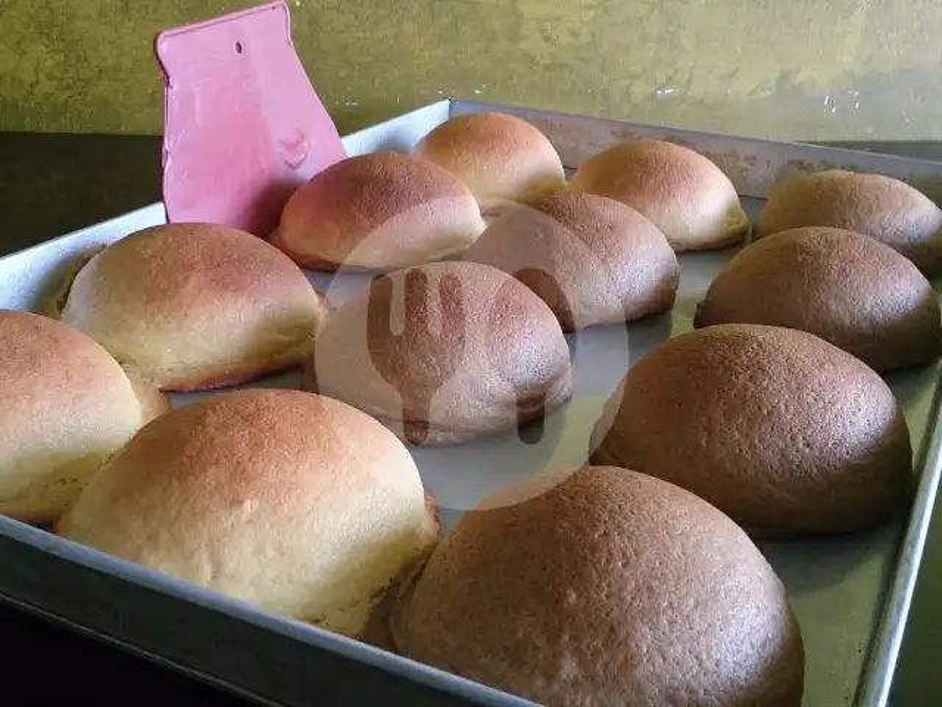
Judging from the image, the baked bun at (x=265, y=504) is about 10 centimetres long.
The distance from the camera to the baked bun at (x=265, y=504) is 44 centimetres.
